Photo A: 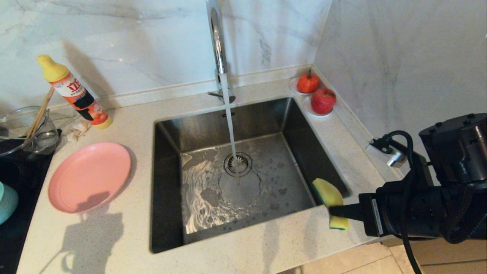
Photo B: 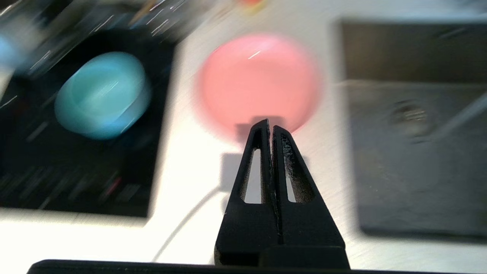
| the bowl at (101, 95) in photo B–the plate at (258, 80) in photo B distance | 25.4 cm |
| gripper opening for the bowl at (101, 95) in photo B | 11.5 cm |
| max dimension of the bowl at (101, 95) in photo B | 16.7 cm |
